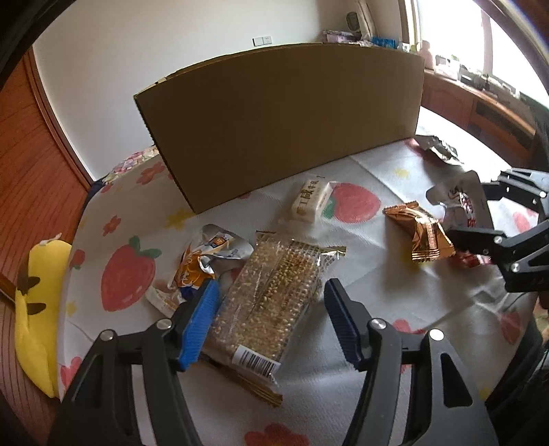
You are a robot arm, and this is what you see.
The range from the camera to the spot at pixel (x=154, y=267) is 16 cm.
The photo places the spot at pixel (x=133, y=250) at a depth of 17 cm.
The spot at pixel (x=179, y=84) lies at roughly 10 cm from the camera.
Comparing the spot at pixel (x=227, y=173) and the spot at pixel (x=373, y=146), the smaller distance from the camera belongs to the spot at pixel (x=227, y=173).
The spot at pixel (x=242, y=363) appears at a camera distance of 9 cm.
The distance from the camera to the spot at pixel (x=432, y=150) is 18 cm.
